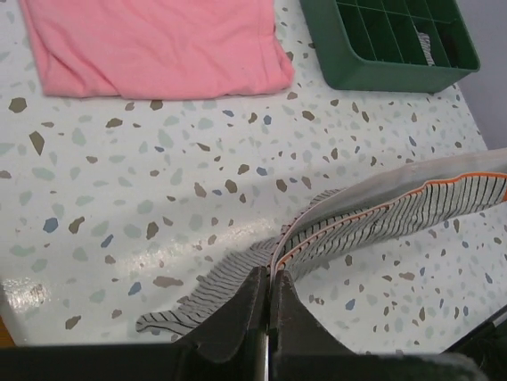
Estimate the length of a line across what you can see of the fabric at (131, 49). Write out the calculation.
True size ≈ 31.4 cm
Edges: (33, 49), (282, 49)
Size in pixels = 282 − 33 = 249 px
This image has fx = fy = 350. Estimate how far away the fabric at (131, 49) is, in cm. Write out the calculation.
Distance from the camera = focal length × true size / size in pixels = 350 × 31.4 / 249 = 44.1 cm
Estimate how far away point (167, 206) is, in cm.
40.0
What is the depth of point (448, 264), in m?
0.573
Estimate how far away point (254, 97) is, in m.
0.495
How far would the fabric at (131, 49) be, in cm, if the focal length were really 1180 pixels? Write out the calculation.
Distance from the camera = focal length × true size / size in pixels = 1180 × 31.4 / 249 = 148.8 cm
